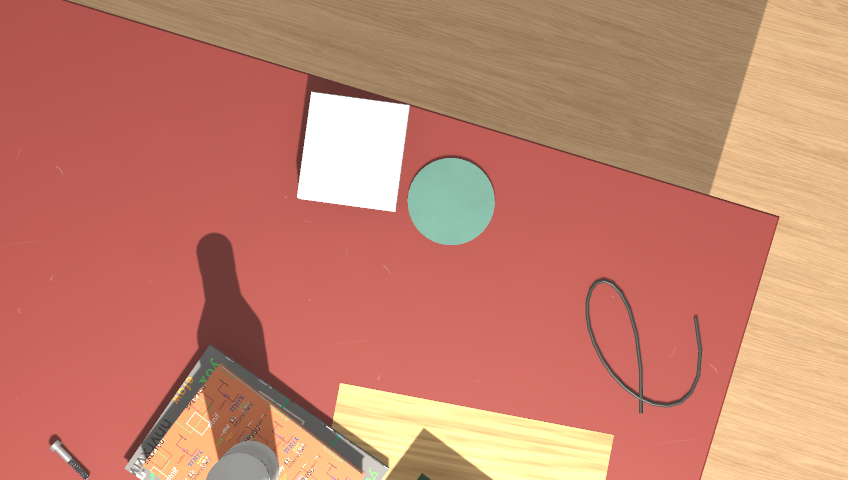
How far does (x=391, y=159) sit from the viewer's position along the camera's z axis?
1.78 m

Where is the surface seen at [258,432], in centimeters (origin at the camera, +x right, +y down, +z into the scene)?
(-16.9, 19.7, 178.0)

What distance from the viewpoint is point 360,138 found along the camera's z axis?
178.3 centimetres

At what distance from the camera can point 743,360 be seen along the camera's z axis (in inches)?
107.56

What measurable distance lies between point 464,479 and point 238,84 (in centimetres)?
47.8

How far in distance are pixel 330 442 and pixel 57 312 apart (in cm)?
31.7

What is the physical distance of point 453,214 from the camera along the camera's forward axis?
5.981 ft

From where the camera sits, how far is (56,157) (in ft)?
5.99

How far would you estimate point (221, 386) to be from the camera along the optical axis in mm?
1781

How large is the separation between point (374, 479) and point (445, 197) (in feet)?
0.99

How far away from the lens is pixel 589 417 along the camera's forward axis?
182.5 centimetres

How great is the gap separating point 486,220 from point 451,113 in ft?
3.05

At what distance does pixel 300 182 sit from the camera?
178.2 cm

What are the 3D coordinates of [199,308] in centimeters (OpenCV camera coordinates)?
(-23.5, 7.2, 182.5)
